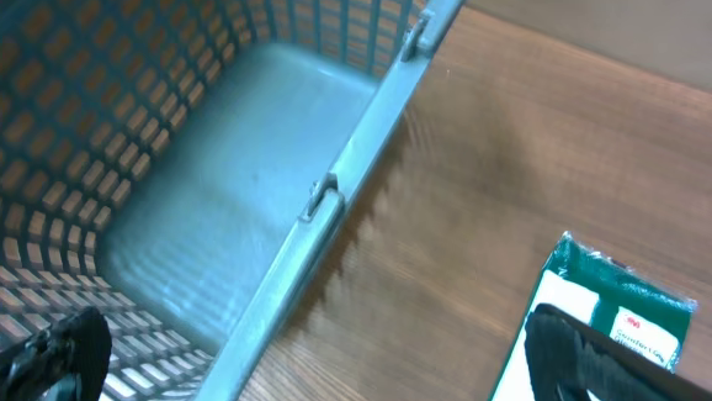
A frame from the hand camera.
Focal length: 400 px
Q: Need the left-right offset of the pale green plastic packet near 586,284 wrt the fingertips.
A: 28.1cm right
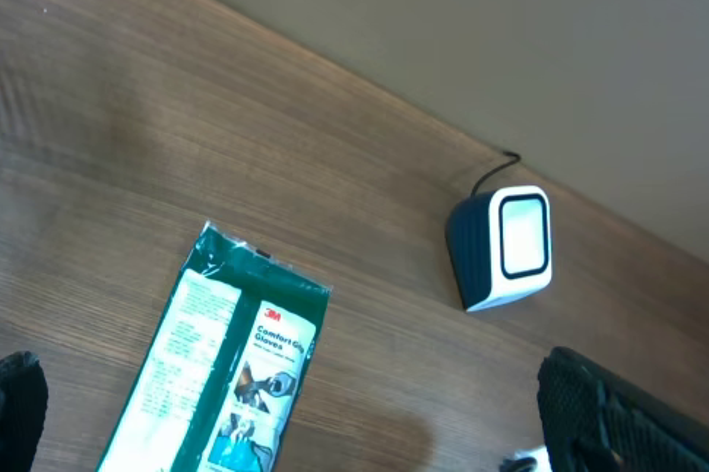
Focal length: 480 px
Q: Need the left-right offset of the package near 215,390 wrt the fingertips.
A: 6.3cm left
